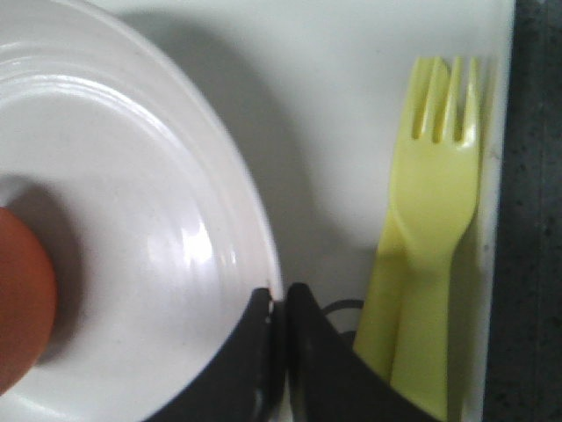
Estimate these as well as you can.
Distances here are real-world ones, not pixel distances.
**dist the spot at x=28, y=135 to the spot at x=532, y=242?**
17.5 centimetres

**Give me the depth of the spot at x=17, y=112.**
16.2 centimetres

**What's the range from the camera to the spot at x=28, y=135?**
16.2 centimetres

